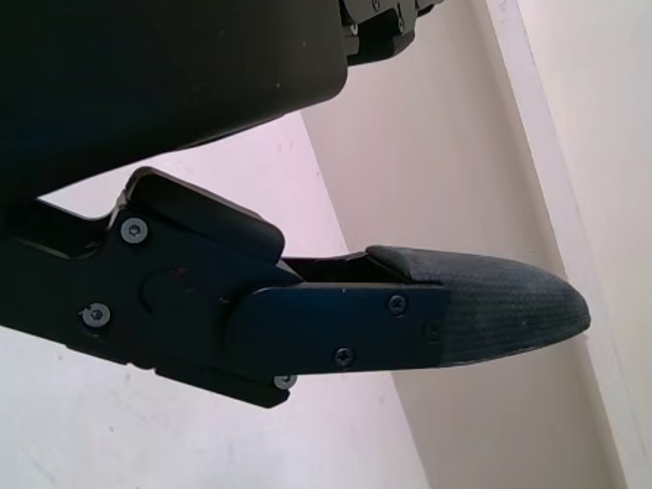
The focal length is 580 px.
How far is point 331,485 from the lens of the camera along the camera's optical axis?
14.66 inches

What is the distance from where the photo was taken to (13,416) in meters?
0.18

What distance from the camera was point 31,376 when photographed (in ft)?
0.63

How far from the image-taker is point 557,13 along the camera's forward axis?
482mm

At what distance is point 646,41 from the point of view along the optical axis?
1.539 ft

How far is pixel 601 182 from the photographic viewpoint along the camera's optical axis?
1.688 ft

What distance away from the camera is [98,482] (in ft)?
0.68

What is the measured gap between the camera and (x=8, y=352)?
0.19 m

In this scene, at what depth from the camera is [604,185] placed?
20.25 inches

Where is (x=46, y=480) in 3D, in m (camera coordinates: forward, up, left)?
(0.188, -0.078, 0.093)

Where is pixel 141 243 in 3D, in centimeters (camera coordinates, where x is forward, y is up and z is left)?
(7.7, 0.0, 2.5)

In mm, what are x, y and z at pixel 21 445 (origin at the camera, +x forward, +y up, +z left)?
(183, -65, 99)
